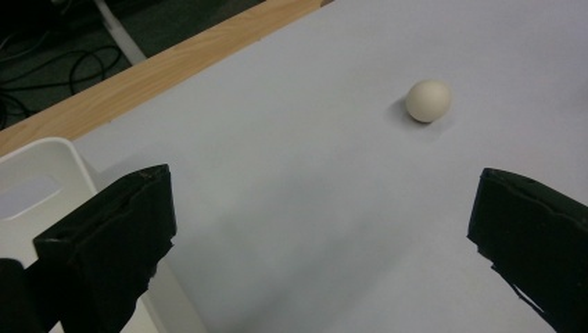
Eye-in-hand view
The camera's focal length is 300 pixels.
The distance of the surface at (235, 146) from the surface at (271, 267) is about 0.122m.
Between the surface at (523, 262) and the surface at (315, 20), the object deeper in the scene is the surface at (315, 20).
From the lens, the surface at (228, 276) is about 0.229m away.
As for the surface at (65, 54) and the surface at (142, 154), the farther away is the surface at (65, 54).
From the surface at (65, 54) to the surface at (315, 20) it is 1.551m.
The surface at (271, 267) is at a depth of 0.232m.
